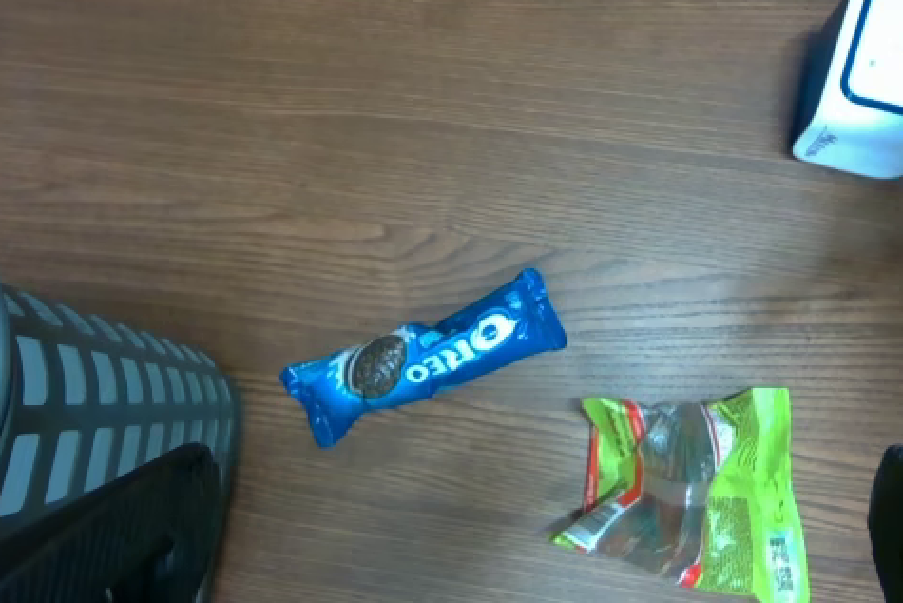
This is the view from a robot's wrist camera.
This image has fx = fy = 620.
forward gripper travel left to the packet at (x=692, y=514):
207 mm
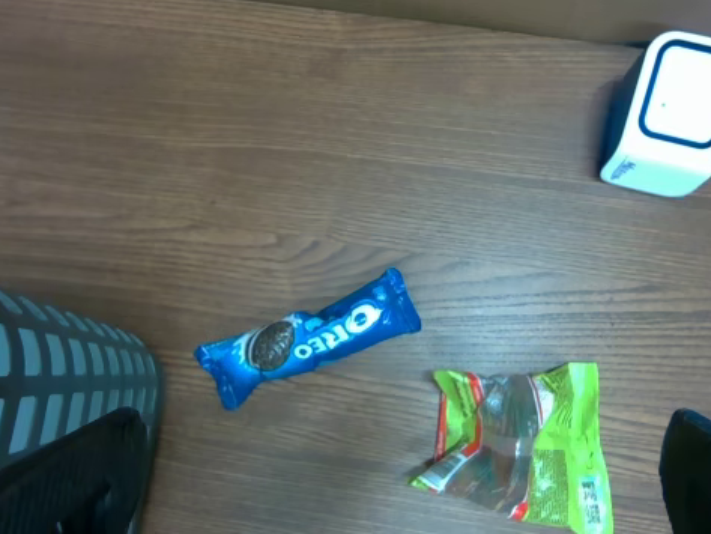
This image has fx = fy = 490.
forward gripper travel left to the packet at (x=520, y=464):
207 mm
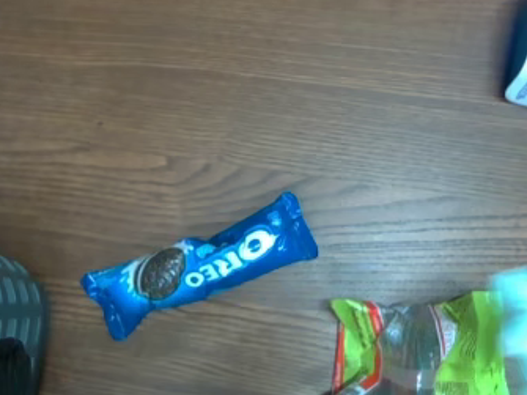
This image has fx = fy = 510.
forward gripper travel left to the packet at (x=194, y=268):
281 mm
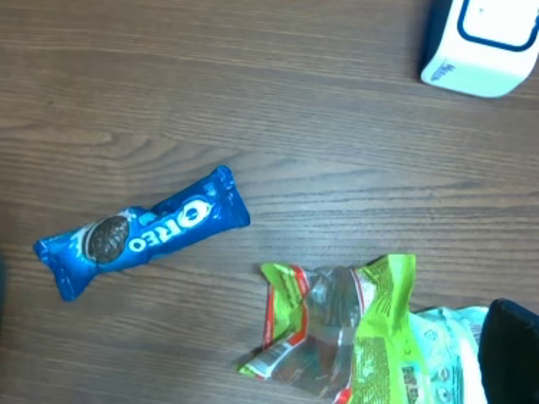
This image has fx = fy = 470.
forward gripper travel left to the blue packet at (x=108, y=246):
272 mm
